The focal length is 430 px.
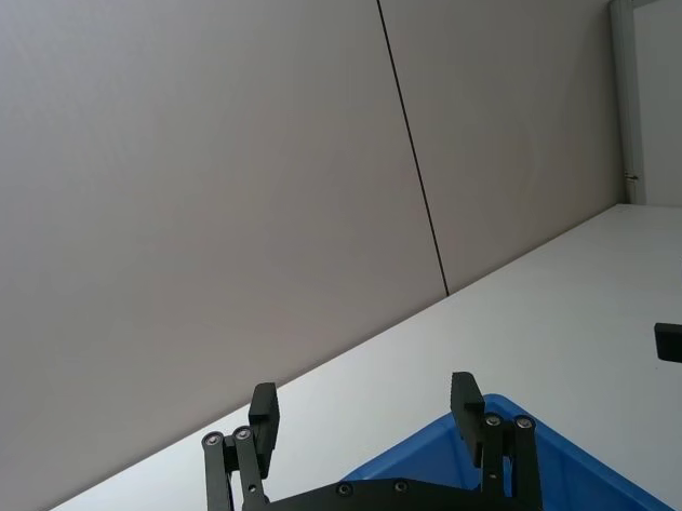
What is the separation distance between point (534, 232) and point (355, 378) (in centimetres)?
42.1

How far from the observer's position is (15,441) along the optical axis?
1.398 feet

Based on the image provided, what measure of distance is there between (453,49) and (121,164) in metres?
0.46

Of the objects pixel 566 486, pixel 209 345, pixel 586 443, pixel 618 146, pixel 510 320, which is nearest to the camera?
pixel 566 486

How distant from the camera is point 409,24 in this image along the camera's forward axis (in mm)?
558

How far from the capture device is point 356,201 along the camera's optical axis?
1.847 ft

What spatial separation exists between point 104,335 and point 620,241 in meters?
0.74

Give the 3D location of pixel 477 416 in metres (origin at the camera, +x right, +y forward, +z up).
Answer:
(0.052, 0.163, -0.062)

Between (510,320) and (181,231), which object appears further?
(510,320)

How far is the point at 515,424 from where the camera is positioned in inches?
6.05

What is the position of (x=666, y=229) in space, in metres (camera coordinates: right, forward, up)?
(0.519, 0.672, 0.041)

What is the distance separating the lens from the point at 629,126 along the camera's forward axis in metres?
0.74

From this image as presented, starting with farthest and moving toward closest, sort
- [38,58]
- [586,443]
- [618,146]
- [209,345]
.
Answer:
[618,146], [209,345], [38,58], [586,443]

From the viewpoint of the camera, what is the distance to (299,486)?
394 mm

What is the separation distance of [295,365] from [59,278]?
29.0cm

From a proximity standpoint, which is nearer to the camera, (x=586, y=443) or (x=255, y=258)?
(x=586, y=443)

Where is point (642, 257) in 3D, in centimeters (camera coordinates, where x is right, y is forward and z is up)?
(43.7, 61.2, -0.3)

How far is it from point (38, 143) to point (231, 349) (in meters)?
0.30

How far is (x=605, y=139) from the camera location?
2.525ft

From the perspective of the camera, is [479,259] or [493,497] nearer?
[493,497]

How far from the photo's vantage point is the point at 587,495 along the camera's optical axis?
264mm

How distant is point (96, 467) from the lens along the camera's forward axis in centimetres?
46.7
